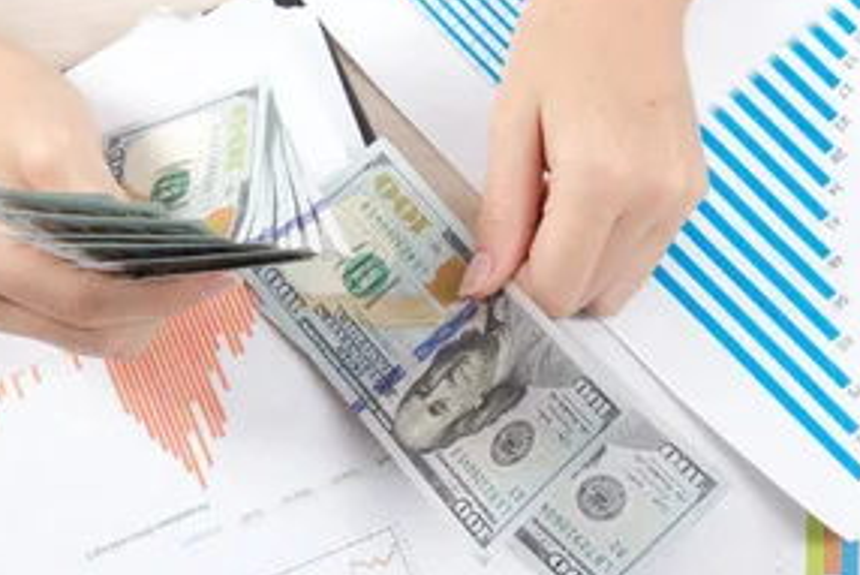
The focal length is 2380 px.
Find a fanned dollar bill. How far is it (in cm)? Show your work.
Pixel: (479, 389)
Endpoints: (323, 203), (648, 552)
Span in the image = √((648 − 323)² + (552 − 203)²) = 477 px
Actual span ≈ 16.1 cm
Distance = focal length × actual span ÷ span in the image = 2380 × 16.1 ÷ 477 = 80.3 cm
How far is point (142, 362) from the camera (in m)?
0.806
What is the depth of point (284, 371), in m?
0.807
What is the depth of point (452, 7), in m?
0.848
